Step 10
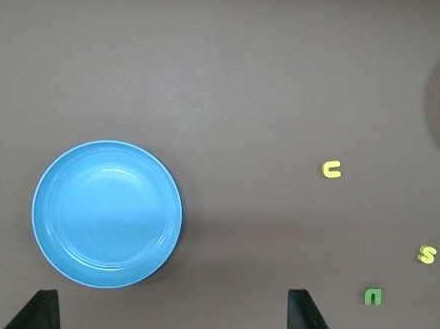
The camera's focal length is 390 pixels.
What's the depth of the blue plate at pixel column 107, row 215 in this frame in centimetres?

Roughly 52.5 cm.

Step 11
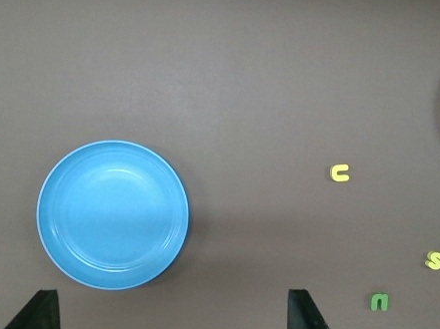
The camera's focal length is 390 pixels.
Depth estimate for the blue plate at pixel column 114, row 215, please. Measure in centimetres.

Roughly 52.0 cm.

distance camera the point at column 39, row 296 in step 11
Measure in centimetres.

Roughly 14.1 cm.

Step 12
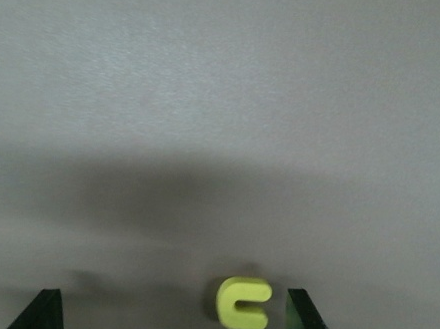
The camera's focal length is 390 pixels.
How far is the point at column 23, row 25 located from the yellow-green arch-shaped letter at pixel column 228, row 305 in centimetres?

Roughly 15.8 cm.

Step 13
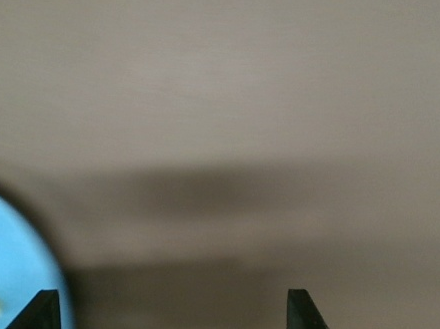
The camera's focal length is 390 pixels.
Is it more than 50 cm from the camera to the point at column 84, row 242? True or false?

False.

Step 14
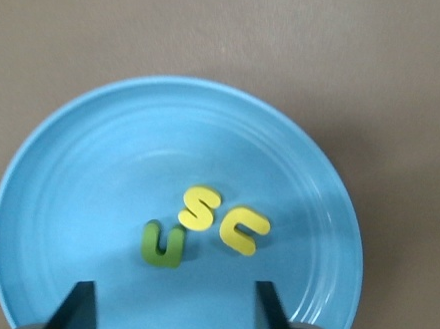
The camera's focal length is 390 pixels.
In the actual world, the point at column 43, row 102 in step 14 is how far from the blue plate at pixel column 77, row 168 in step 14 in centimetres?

Roughly 4.4 cm.

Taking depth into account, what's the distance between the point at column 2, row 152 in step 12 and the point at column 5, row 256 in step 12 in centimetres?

Roughly 4.8 cm.

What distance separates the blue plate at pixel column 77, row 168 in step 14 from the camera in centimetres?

Roughly 21.5 cm.

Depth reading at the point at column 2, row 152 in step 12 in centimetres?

Roughly 16.8 cm.

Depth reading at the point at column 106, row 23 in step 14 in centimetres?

Roughly 20.9 cm.

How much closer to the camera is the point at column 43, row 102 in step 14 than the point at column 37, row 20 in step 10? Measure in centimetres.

29.5 cm.

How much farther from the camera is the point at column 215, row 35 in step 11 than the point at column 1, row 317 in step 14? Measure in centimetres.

28.6 cm.

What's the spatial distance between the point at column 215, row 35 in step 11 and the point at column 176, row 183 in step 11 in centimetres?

Roughly 21.1 cm.

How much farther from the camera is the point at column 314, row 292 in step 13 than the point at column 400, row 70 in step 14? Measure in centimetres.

4.1 cm.

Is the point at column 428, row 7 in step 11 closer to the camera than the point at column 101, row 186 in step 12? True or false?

False.

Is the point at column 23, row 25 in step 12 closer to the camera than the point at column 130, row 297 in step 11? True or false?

True.

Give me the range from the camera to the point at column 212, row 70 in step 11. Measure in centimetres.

Roughly 53.1 cm.

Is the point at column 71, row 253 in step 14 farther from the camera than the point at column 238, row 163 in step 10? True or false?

False.

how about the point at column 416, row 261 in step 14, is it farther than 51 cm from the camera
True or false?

False.

